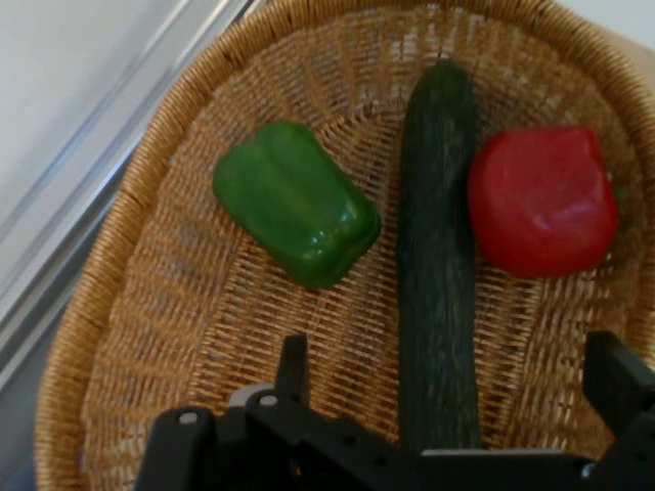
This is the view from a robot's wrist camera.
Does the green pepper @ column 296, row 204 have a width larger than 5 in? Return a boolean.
false

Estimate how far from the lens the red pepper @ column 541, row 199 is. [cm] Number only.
28.0

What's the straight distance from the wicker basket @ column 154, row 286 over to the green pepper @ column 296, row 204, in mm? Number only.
98

